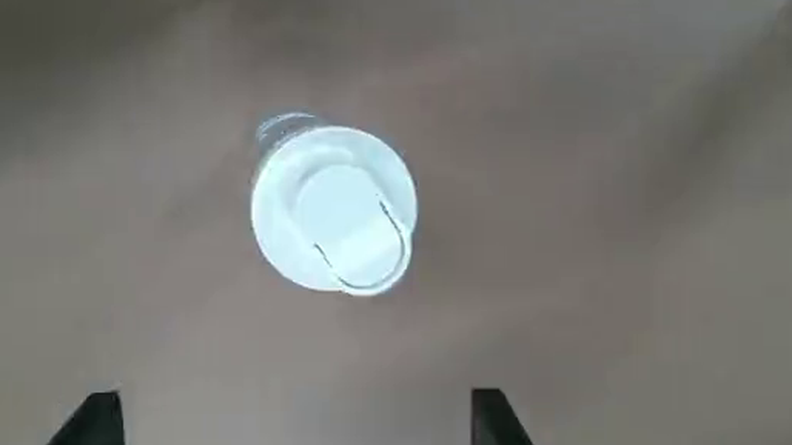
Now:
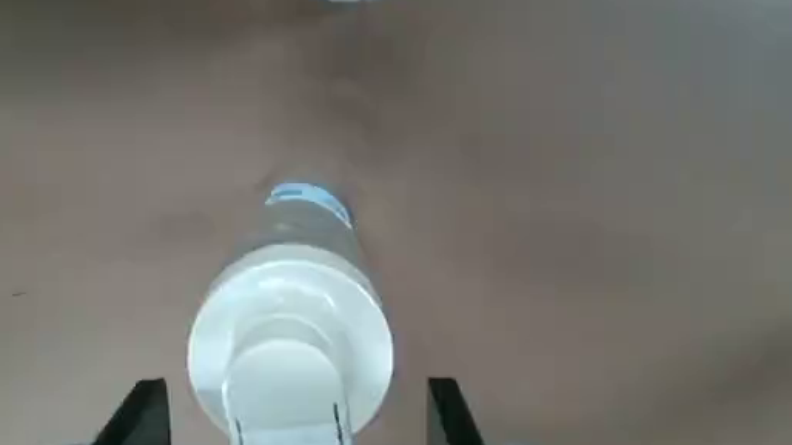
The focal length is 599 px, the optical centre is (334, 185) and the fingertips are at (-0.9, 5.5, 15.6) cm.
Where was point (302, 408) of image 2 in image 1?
[358, 213]
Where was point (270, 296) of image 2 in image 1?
[296, 167]
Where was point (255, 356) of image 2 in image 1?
[307, 190]
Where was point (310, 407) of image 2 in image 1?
[362, 210]
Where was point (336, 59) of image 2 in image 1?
[260, 5]
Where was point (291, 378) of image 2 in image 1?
[340, 195]
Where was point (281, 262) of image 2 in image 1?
[292, 140]
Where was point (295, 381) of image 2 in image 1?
[343, 195]
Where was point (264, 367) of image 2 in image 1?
[317, 195]
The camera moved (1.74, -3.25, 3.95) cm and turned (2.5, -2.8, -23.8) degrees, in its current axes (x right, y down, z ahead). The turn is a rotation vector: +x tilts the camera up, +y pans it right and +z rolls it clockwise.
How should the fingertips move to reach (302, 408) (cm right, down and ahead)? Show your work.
Match in image 1: (358, 213)
Lens distortion: small
Without the rotation = (358, 213) rotated by (-2.5, 2.8, 23.8) degrees = (368, 252)
Parallax in y = 252 - 408 = -156 px
Pixels from centre = 252 - 185 = 67 px
Depth = (focal length * move down - pixels from centre * move ahead) / parallax = (599 * (-3.25) - 67 * 3.95) / (-156) = (-1946.75 - 264.65) / (-156) = -2211.4 / (-156) = 14.2 cm
Right of the camera = (x - centre x) * depth / focal length = (302 - 334) * 14.2 / 599 = -0.8 cm
Down from the camera = (y - centre y) * depth / focal length = (408 - 185) * 14.2 / 599 = 5.3 cm
Offset = (right, down, depth) - fingertips = (-0.8, 5.3, 14.2) - (-0.9, 5.5, 15.6) = (0.1, -0.2, -1.4) cm
Would closing now pinch that exact spot? yes
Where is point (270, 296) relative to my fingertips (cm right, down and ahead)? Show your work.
Match in image 1: (296, 167)
Lens distortion: small
Without the rotation = (296, 167) rotated by (-2.5, 2.8, 23.8) degrees = (330, 185)
Parallax in y = 185 - 296 = -111 px
Pixels from centre = 185 - 185 = 0 px
Depth = (focal length * move down - pixels from centre * move ahead) / parallax = (599 * (-3.25) - 0 * 3.95) / (-111) = (-1946.75 - 0) / (-111) = -1946.75 / (-111) = 17.5 cm
Right of the camera = (x - centre x) * depth / focal length = (270 - 334) * 17.5 / 599 = -1.9 cm
Down from the camera = (y - centre y) * depth / focal length = (296 - 185) * 17.5 / 599 = 3.2 cm
Offset = (right, down, depth) - fingertips = (-1.9, 3.2, 17.5) - (-0.9, 5.5, 15.6) = (-1.0, -2.3, 1.9) cm
Would closing now pinch that exact spot? no
